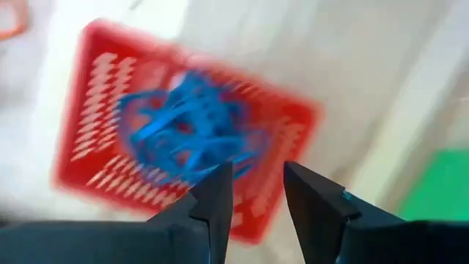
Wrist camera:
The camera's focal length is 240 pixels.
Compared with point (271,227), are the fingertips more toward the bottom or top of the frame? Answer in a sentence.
The fingertips are nearer the top of the frame than point (271,227).

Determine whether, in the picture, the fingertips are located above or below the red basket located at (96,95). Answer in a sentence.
In the picture, the fingertips are below the red basket located at (96,95).

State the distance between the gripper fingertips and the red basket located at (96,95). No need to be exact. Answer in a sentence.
It's 13 centimeters.

